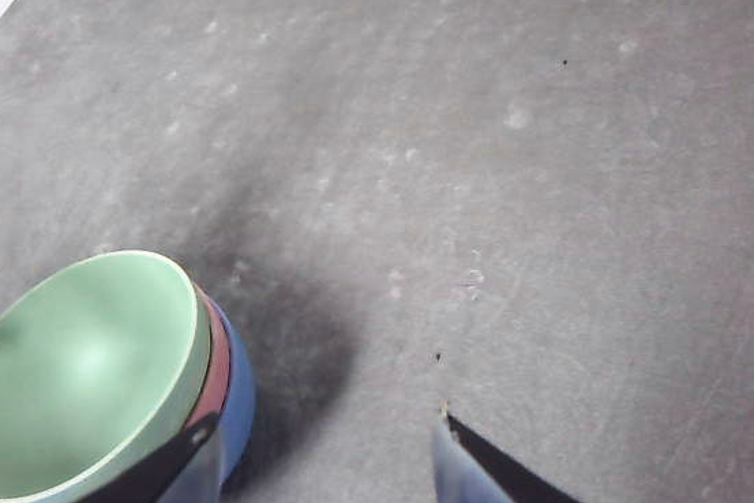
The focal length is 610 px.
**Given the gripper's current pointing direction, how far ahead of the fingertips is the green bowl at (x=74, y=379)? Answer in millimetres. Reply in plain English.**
The remaining forward travel before the fingers are even with the green bowl at (x=74, y=379) is 221 mm.

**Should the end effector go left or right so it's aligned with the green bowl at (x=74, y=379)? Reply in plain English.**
To line up with the green bowl at (x=74, y=379), the gripper must shift left.

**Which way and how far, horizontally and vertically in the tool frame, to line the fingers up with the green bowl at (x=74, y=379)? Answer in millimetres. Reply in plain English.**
The in-plane displacement from the gripper axis to the green bowl at (x=74, y=379) amounts to 155 mm left and 104 mm down.

